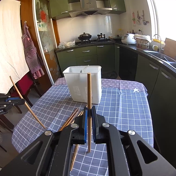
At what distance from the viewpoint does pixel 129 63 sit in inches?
45.86

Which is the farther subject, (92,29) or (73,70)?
(92,29)

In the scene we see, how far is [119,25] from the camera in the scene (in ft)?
5.544

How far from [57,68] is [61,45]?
570 mm

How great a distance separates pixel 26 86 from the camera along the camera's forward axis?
3.806ft

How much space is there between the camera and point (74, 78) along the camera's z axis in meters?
0.307

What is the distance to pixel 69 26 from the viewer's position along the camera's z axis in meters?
1.696

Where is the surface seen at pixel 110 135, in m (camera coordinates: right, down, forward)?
(0.020, 0.041, 0.063)

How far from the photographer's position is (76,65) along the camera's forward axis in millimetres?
1830

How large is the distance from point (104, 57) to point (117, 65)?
0.327m

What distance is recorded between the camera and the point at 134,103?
13.04 inches

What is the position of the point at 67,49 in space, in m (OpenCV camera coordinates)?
(-0.443, -0.813, 1.604)

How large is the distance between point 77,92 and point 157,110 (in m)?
0.832

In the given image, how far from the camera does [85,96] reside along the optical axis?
1.172 feet

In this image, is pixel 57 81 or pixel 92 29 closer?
pixel 57 81

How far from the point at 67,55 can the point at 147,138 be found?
6.044ft

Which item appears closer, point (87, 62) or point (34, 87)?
point (34, 87)
